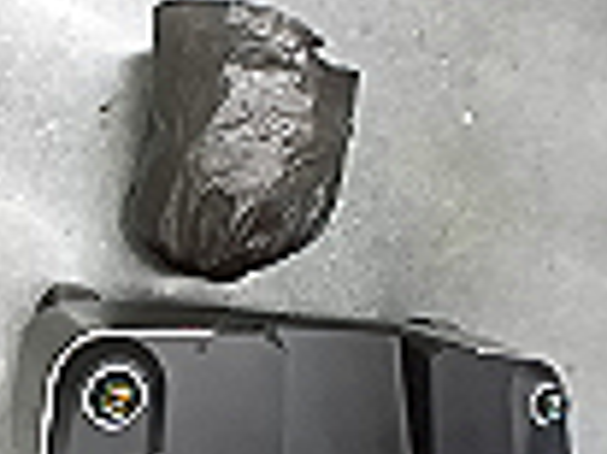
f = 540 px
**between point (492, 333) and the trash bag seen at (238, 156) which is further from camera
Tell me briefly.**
My answer is point (492, 333).

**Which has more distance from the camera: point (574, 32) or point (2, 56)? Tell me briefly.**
Point (574, 32), by depth.

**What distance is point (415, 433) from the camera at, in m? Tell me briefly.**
Close to 0.64 meters.

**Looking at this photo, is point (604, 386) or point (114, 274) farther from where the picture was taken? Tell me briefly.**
Point (604, 386), it's more distant.

